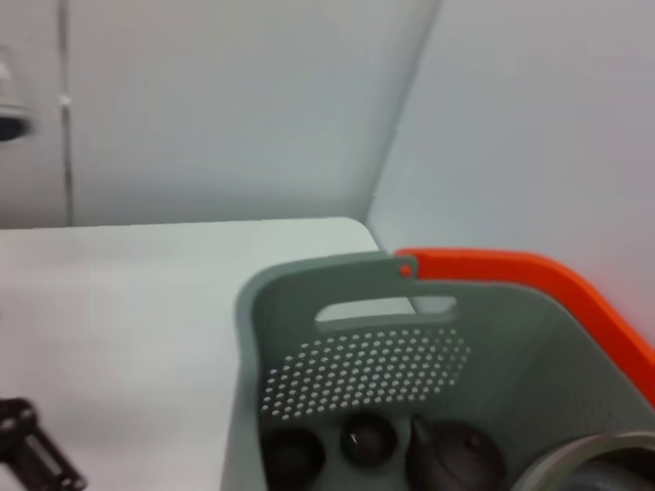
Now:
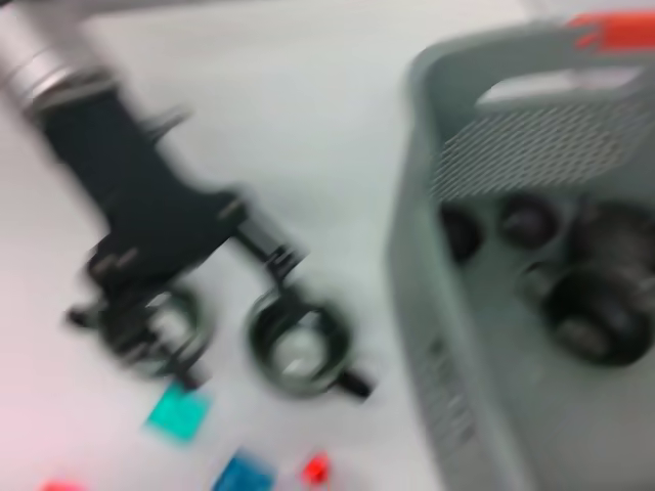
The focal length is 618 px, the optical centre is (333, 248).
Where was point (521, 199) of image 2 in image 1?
[361, 418]
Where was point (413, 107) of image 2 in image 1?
[241, 327]
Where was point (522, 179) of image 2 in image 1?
[361, 397]
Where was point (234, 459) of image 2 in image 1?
out of view
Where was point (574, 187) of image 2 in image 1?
[411, 406]
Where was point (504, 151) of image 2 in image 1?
[341, 370]
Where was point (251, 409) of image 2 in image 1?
out of view
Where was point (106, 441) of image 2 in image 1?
out of view
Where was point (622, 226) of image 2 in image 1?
[454, 446]
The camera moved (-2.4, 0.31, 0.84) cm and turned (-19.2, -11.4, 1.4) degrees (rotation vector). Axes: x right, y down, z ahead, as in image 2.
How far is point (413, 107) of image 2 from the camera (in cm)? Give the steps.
Same point in image 1: (241, 327)
Lens distortion: small
With the camera's turn undone = (241, 327) rotated by (19.2, 11.4, -1.4) degrees = (365, 118)
Parallax in x = 365 − 413 = -48 px
Pixels from centre = 365 − 333 = 32 px
Depth = (focal length × move right − pixels from centre × move ahead) ÷ parallax = (618 × (-2.4) − 32 × 0.84) ÷ (-48) = (-1483.2 − 26.88) ÷ (-48) = -1510.08 ÷ (-48) = 31.5 cm
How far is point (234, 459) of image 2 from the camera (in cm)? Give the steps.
Same point in image 1: out of view, so can't triangulate
Depth ≈ 40.4 cm
